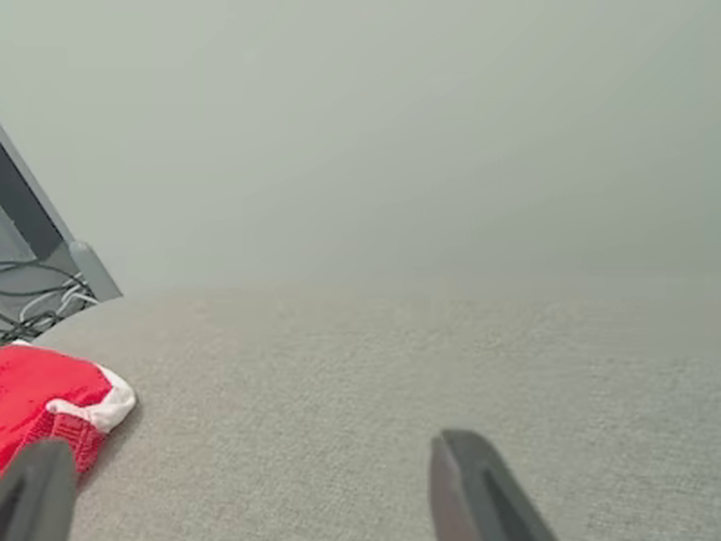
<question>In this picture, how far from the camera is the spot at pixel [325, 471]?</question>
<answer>Roughly 368mm</answer>
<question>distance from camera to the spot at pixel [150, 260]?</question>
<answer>Roughly 989mm</answer>
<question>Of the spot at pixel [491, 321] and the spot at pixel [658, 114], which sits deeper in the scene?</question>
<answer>The spot at pixel [658, 114]</answer>
